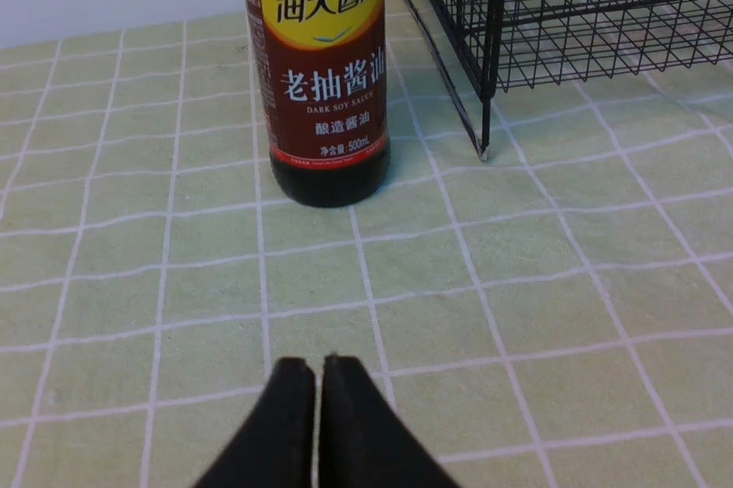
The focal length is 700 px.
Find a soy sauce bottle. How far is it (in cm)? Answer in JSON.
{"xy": [327, 102], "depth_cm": 31.7}
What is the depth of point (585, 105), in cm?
41.2
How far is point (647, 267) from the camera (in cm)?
31.3
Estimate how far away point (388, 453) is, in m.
0.08
